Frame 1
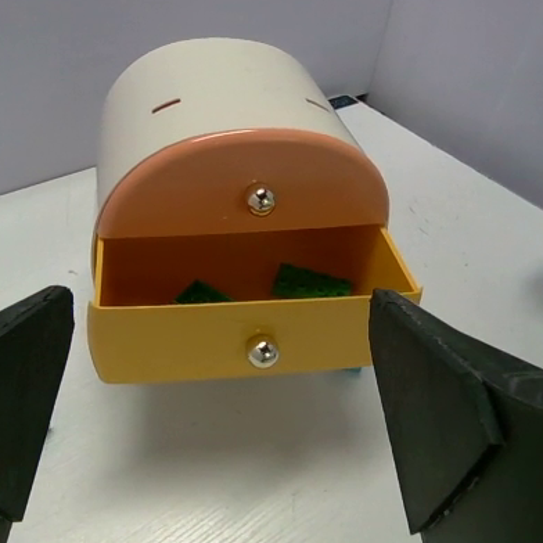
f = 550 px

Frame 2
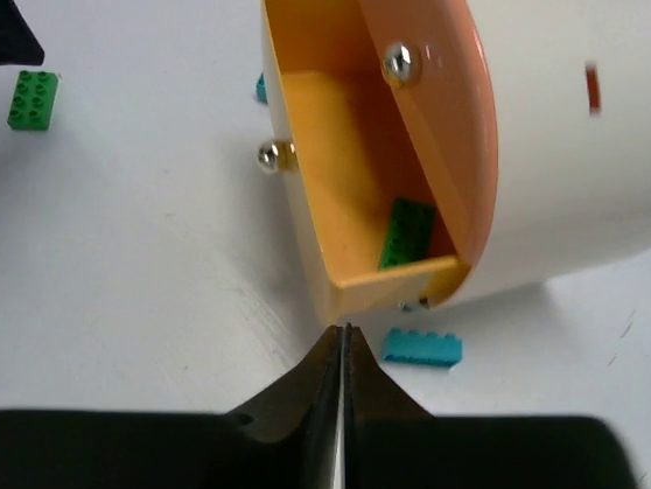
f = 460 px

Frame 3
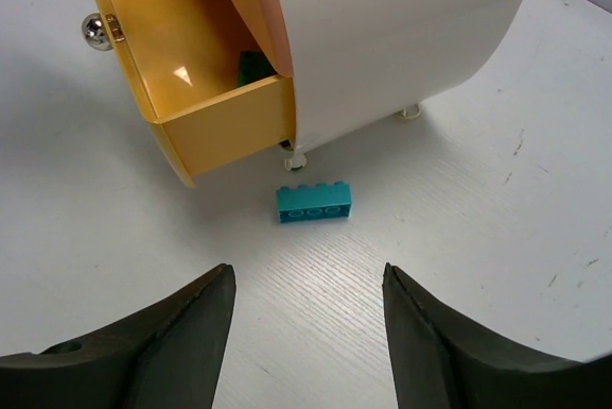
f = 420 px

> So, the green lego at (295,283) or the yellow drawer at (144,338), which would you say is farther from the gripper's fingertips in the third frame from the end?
the green lego
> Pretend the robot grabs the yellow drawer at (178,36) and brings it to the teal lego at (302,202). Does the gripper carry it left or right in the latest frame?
right
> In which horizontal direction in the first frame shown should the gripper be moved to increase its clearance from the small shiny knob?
left
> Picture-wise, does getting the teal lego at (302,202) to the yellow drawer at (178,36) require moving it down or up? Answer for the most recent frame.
up
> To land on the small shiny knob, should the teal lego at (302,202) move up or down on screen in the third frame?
up
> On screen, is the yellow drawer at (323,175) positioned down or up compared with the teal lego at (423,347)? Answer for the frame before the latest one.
up
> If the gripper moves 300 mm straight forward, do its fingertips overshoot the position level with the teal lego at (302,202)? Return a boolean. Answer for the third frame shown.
true
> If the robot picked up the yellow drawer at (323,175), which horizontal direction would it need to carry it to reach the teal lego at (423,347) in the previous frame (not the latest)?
right
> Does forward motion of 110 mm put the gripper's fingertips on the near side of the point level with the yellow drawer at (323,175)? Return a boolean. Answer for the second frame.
true
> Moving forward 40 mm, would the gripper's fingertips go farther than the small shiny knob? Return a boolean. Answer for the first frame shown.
false
